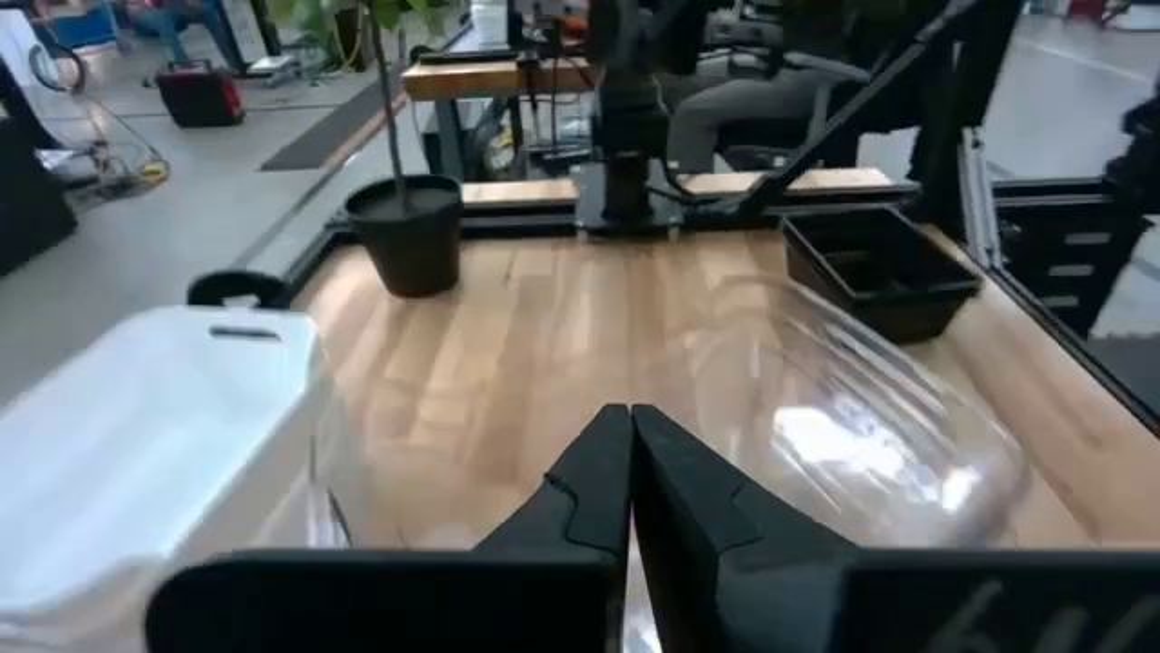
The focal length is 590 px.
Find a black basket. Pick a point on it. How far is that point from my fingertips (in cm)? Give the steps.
Where the fingertips would meet: at (638, 434), depth ~ 11.0 cm
Black basket: at (867, 262), depth ~ 61.1 cm
Ahead = object depth - fingertip depth = 61.1 - 11.0 = 50.1 cm
Right of the fingertips ~ 28.6 cm
Down from the fingertips ~ -9.1 cm
Distance = sqrt(ahead**2 + right**2 + down**2) = sqrt(50.1**2 + 28.6**2 + (-9.1)**2) = 58.4 cm
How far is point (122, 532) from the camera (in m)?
0.37
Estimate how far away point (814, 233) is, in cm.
60.5
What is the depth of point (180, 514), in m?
0.39
